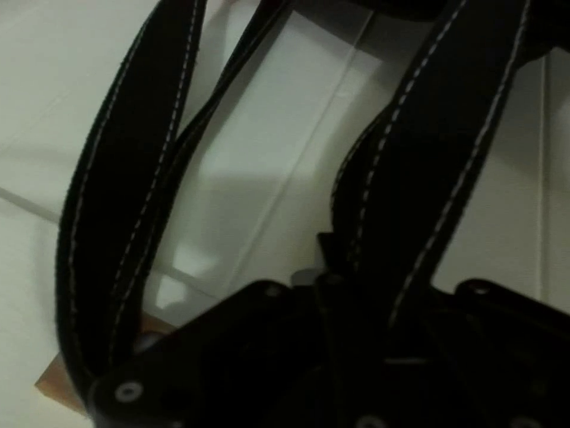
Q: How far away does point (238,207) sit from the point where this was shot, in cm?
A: 26.6 cm
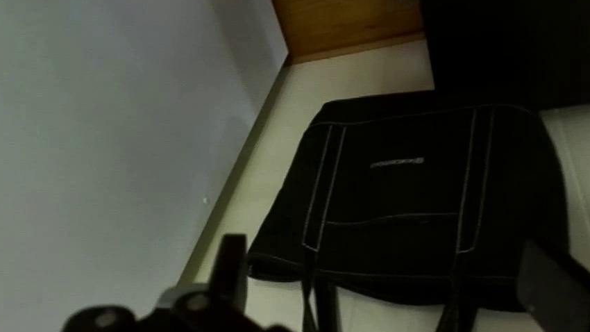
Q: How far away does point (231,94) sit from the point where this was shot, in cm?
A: 108.2 cm
